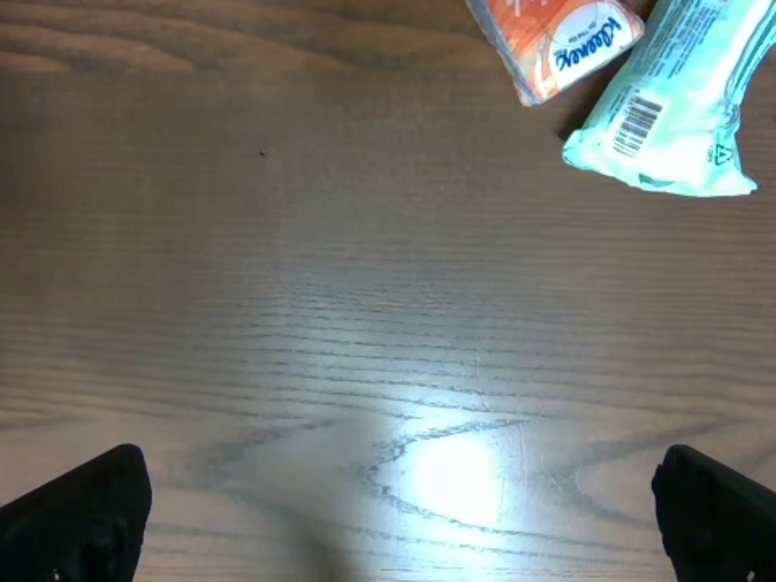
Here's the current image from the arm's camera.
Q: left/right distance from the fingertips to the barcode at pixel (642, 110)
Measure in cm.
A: Right by 10.2 cm.
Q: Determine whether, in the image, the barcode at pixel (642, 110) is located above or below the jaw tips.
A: Above.
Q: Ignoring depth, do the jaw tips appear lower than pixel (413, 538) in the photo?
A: No.
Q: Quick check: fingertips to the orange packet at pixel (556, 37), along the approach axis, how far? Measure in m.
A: 0.161 m.
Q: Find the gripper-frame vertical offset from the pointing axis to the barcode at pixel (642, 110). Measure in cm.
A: Up by 4.5 cm.
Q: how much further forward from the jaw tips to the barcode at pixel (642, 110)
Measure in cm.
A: 15.7 cm.
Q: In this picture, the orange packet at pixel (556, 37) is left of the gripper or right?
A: Right.
